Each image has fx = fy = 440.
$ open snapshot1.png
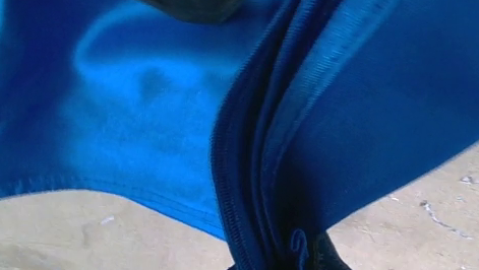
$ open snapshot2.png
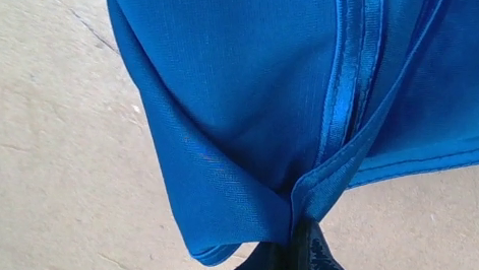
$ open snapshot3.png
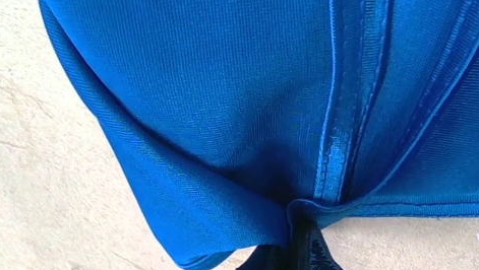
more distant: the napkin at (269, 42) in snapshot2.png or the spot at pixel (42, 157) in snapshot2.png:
the spot at pixel (42, 157) in snapshot2.png
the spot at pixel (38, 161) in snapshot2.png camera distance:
19.6 cm
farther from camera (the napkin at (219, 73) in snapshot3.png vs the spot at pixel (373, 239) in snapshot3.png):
the spot at pixel (373, 239) in snapshot3.png
